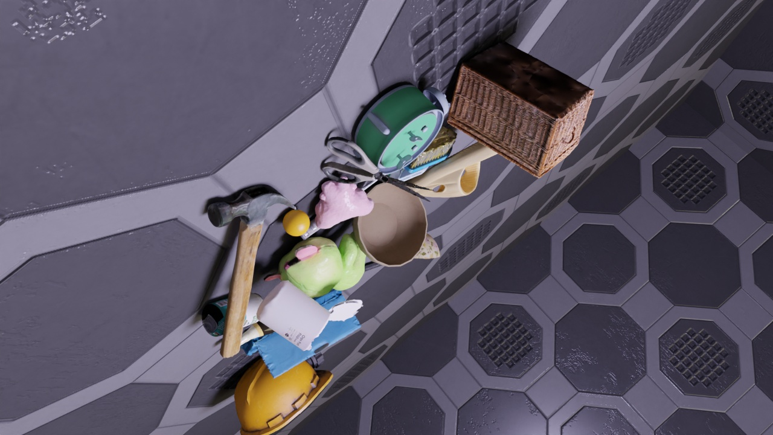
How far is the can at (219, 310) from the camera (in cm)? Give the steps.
Edges: (201, 313), (262, 299)
Real span across the view ~ 10.5 cm
Span in pixels = sqrt((262 - 201)**2 + (313 - 299)**2) = 63 px
Focal length ~ 550 px
Distance = focal length * real span / span in pixels = 550 * 10.5 / 63 = 91.7 cm
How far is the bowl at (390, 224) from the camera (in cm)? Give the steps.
Edges: (388, 183), (388, 266)
Real span across the view ~ 15.1 cm
Span in pixels = 266 - 183 = 83 px
Distance = focal length * real span / span in pixels = 550 * 15.1 / 83 = 100.1 cm
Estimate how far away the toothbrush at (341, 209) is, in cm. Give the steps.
Edges: (302, 235), (373, 208)
Real span across the view ~ 12.5 cm
Span in pixels = sqrt((373 - 302)**2 + (235 - 208)**2) = 76 px
Distance = focal length * real span / span in pixels = 550 * 12.5 / 76 = 90.5 cm
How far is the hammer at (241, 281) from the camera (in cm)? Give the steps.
Edges: (282, 195), (221, 355)
Real span across the view ~ 24.8 cm
Span in pixels = sqrt((282 - 221)**2 + (355 - 195)**2) = 171 px
Distance = focal length * real span / span in pixels = 550 * 24.8 / 171 = 79.8 cm
